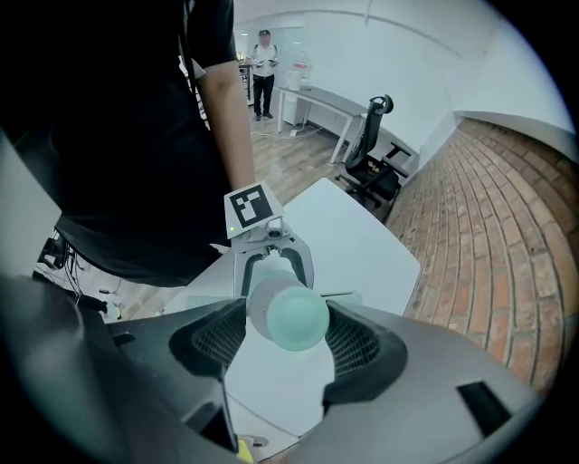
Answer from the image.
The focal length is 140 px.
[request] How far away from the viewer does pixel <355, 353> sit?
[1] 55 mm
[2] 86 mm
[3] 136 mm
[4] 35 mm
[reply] 1
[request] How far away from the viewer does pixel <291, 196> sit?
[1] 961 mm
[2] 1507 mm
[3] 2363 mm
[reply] 2
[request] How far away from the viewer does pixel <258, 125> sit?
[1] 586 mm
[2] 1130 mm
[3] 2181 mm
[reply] 3
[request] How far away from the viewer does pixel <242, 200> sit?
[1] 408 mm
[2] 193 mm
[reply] 2
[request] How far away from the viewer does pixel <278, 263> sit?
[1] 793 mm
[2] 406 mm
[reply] 2
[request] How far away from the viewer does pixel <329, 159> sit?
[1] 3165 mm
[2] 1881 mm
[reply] 2
